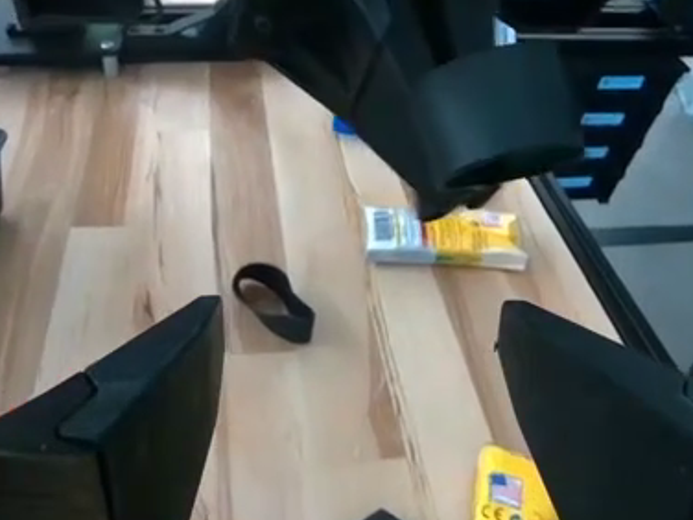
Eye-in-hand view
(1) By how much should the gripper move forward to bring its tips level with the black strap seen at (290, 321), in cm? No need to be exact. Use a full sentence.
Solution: The gripper's remaining advance to be level with the black strap seen at (290, 321) is 18 centimetres.
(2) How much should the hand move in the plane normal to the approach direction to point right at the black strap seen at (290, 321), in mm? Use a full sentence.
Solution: It's 20 millimetres to the left and 96 millimetres down in the gripper's frame.
